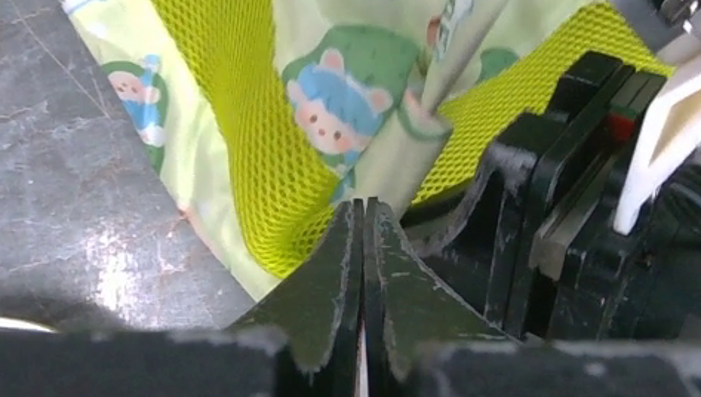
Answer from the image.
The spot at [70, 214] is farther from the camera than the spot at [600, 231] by 18.3 cm.
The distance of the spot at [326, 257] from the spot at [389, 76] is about 9.6 cm.
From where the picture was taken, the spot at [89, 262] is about 31.2 cm away.
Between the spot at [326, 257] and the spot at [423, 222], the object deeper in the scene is the spot at [423, 222].
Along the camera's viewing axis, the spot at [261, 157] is 23.3 cm out.
